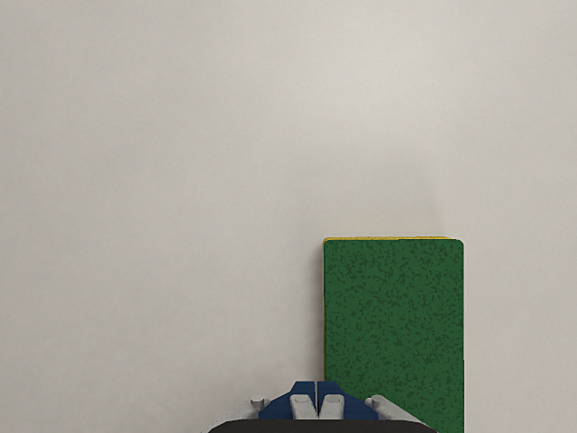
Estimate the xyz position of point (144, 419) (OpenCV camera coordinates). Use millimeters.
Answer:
(-90, 128, 236)

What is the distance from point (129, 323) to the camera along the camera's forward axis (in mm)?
235

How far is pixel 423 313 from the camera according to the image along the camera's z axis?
0.654ft

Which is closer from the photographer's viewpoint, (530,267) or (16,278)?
(530,267)

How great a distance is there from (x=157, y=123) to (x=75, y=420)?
0.20 meters

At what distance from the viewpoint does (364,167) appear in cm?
22.4

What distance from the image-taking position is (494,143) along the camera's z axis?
0.718 ft

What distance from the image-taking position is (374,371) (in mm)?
202

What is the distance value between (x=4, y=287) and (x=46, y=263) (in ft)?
0.11

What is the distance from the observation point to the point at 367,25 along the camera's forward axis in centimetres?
22.2

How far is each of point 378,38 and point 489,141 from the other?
0.09 m

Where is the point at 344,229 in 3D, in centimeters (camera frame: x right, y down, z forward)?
(3.4, 0.8, 22.6)

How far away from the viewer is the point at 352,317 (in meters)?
0.20

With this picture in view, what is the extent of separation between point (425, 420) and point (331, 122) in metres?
0.17

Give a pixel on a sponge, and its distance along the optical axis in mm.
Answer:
(398, 323), 200 mm

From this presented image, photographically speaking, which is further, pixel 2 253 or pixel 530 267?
pixel 2 253

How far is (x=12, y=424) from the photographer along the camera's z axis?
24.2 centimetres
